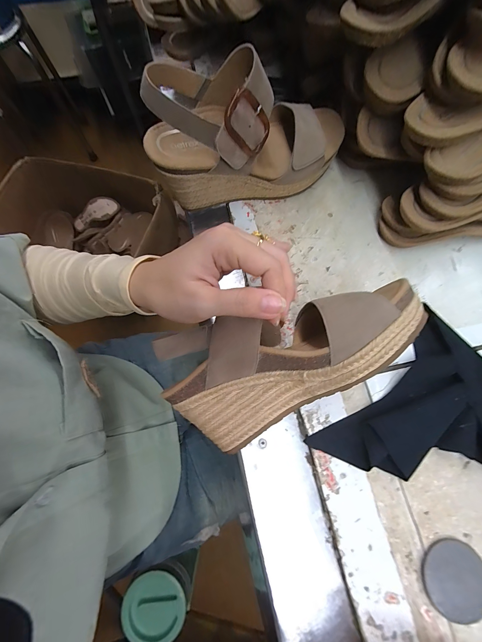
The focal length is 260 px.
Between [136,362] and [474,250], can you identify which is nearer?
[474,250]

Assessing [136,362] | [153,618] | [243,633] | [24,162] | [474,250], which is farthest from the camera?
[24,162]

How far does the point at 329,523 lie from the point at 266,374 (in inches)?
6.01

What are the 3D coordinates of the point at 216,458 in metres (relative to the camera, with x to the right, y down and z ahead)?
(-0.038, 0.217, 0.416)

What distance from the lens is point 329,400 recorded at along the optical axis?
274mm

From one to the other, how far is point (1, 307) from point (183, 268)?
149mm

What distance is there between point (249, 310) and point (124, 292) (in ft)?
0.32

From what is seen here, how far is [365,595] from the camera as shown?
0.23 meters

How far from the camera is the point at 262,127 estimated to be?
25.0 centimetres

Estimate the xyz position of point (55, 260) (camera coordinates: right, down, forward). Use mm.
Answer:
(-176, -58, 252)

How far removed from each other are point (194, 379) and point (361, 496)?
193 mm

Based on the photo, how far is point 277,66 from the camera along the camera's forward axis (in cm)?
44.0

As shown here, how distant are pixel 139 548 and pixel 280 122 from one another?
0.56 metres

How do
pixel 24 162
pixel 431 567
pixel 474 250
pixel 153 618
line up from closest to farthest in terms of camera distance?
1. pixel 431 567
2. pixel 474 250
3. pixel 153 618
4. pixel 24 162

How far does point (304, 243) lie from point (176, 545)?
0.46 meters

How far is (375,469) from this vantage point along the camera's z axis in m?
0.26

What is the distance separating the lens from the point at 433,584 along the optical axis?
22.8 cm

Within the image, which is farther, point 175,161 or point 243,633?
point 243,633

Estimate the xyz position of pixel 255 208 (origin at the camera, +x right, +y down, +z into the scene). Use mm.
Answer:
(19, -143, 338)

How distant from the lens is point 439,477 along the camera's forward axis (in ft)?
0.84

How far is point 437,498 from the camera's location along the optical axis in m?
0.25

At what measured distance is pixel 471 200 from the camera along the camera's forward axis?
0.26m

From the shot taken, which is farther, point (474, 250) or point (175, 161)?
point (474, 250)
